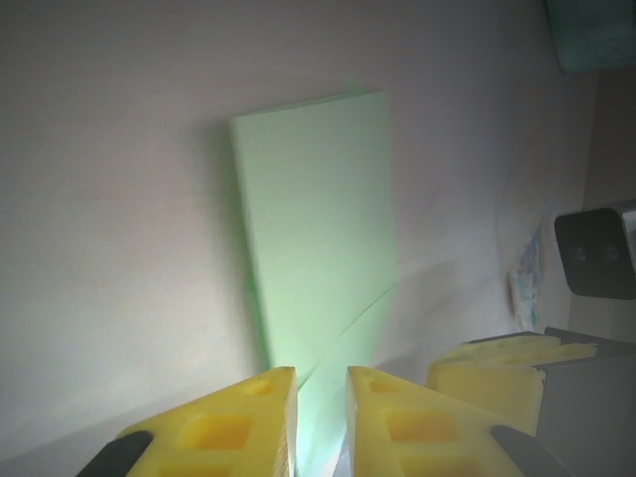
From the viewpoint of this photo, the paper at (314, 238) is seventeen centimetres away.
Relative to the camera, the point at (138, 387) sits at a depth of twelve centimetres.
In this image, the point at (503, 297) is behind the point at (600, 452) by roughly twenty-one centimetres.
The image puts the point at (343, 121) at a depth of seventeen centimetres.
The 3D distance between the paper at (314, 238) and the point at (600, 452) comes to thirteen centimetres.
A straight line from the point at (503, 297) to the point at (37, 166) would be thirty-five centimetres long.
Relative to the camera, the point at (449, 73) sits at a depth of twenty-three centimetres.
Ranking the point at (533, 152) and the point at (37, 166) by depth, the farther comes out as the point at (533, 152).
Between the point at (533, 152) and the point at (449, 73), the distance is eighteen centimetres.
